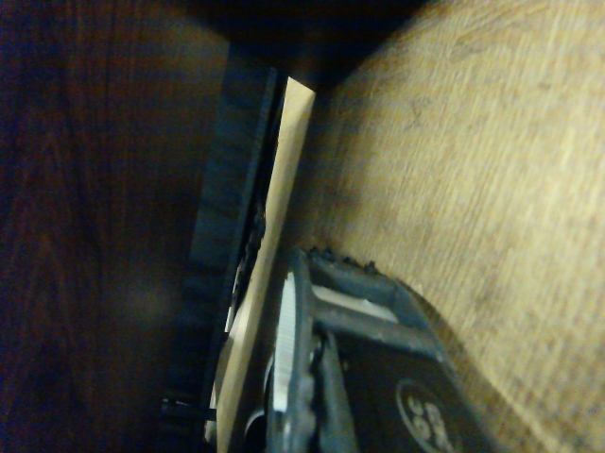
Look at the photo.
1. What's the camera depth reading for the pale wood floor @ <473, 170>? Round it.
Approx. 8 cm
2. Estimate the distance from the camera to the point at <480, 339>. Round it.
Approx. 6 cm
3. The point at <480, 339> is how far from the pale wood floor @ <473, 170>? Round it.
Approx. 4 cm
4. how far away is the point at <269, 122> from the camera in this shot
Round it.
Approx. 50 cm
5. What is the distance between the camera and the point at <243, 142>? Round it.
Approx. 49 cm
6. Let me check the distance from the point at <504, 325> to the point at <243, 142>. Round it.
Approx. 46 cm
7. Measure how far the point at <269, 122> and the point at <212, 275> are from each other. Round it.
Approx. 28 cm
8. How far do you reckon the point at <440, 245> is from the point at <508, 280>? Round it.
Approx. 2 cm
